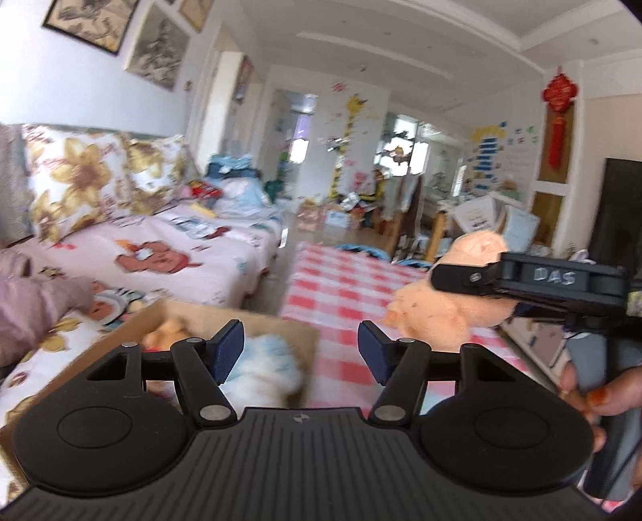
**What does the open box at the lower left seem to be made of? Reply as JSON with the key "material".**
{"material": "cardboard"}

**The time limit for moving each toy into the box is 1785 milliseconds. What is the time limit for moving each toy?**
The time limit for each toy is 1785 milliseconds.

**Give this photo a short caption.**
Gripper holding a plush toy indoors

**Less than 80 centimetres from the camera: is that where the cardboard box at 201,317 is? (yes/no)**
yes

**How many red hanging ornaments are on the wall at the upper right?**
There is one red hanging ornament.

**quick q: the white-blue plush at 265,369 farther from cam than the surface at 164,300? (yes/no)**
no

